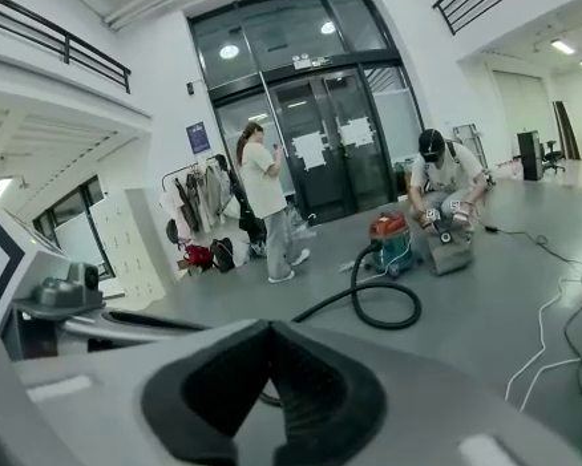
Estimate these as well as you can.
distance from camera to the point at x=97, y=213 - 242.7 cm
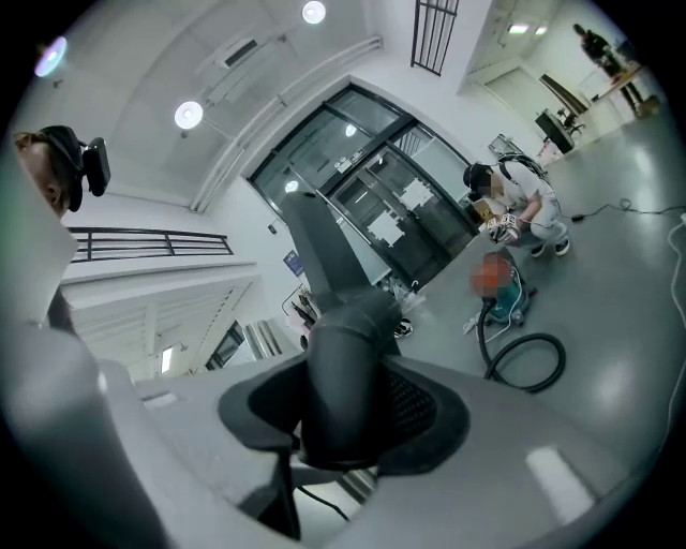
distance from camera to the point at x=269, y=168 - 333.4 cm
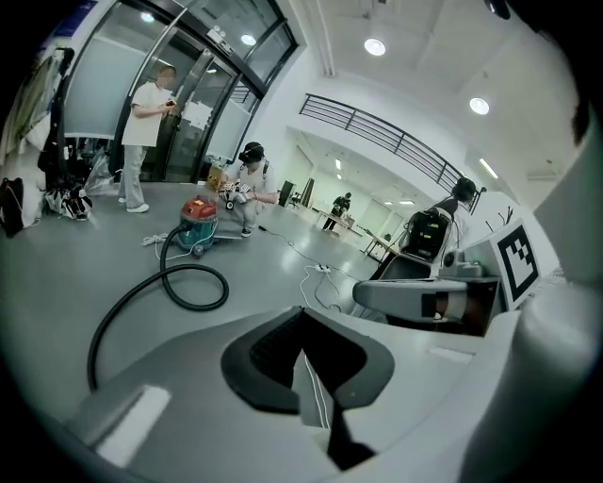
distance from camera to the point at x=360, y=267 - 276.9 cm
